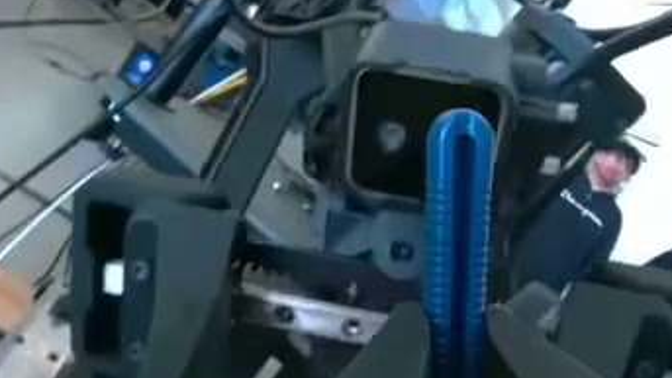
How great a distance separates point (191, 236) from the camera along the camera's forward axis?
6.60 inches

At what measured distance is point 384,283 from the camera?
0.185 metres

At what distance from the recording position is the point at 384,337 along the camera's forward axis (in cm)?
9.0

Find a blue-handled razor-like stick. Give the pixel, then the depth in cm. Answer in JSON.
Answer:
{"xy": [461, 237], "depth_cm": 9.5}

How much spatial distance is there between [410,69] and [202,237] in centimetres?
7.1

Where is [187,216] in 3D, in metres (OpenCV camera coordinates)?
(-0.039, 0.007, 0.171)

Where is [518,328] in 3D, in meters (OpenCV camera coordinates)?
(0.027, 0.021, 0.092)

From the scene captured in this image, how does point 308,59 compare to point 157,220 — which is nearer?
point 157,220

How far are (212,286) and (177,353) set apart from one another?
0.021 meters

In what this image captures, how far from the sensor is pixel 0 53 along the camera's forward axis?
12.582 ft

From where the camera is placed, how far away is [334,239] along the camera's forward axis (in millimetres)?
190

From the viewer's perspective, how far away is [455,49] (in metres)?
0.186

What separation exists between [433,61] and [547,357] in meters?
0.112

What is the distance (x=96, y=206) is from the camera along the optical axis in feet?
0.597

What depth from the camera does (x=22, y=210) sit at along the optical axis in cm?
255.2

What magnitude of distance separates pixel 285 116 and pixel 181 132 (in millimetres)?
431

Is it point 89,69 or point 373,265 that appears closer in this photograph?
point 373,265

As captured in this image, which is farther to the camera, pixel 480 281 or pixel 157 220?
pixel 157 220
